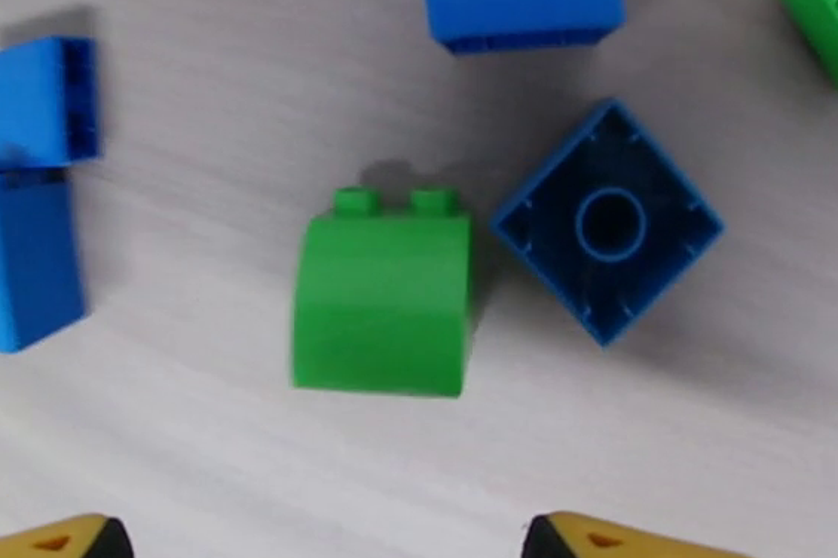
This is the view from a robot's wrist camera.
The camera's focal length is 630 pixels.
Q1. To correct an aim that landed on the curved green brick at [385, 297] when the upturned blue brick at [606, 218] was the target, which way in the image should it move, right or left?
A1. Right

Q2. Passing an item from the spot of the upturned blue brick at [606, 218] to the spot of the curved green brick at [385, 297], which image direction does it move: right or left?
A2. Left

